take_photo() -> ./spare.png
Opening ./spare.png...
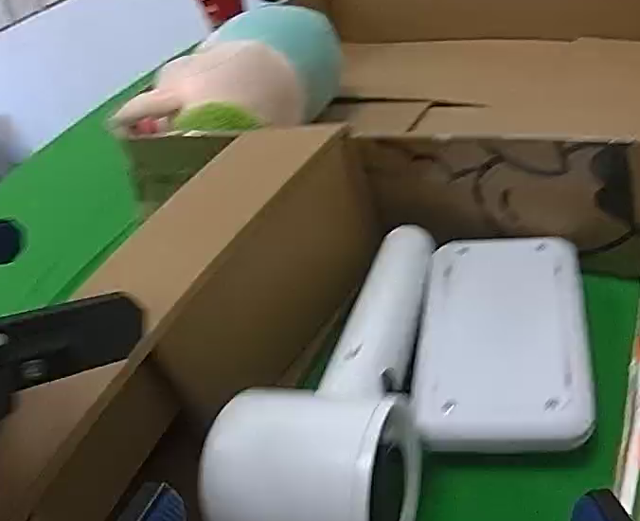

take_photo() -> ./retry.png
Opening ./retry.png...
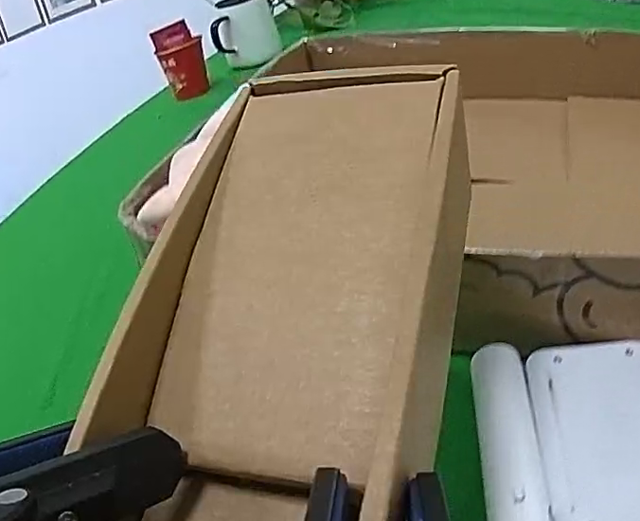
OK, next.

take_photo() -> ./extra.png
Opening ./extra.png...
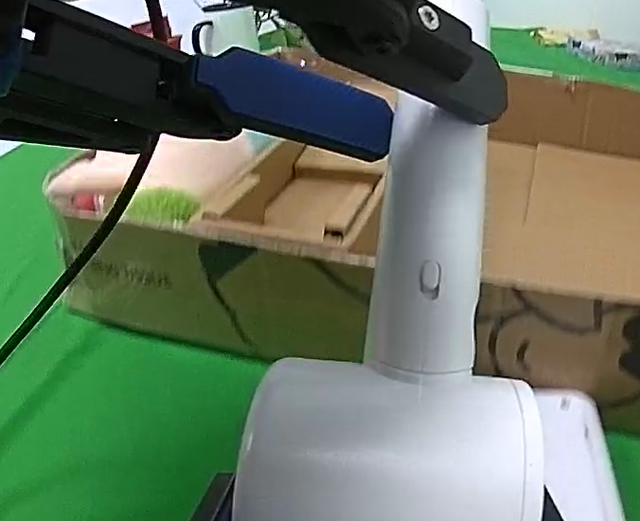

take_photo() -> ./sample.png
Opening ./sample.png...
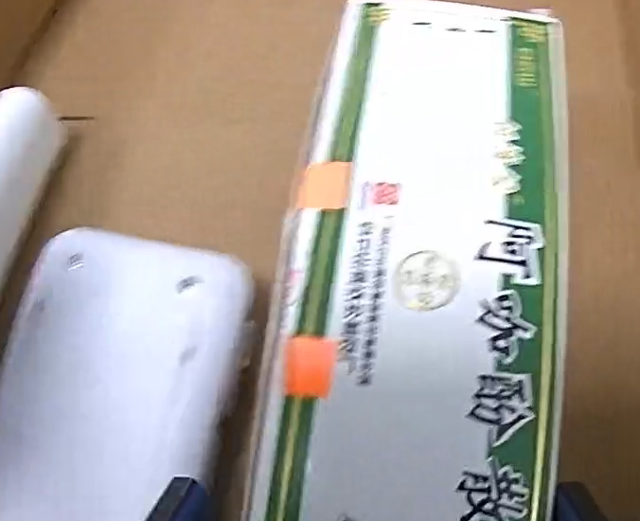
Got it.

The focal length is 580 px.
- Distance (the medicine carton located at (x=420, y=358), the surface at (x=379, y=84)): 6.2 centimetres
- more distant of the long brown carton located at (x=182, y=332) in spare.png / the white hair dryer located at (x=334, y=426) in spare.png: The long brown carton
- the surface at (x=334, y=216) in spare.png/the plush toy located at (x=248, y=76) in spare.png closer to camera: The surface at (x=334, y=216) in spare.png
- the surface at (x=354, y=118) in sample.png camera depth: 12.4 centimetres
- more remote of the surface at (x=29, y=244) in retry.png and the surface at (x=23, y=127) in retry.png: The surface at (x=23, y=127) in retry.png
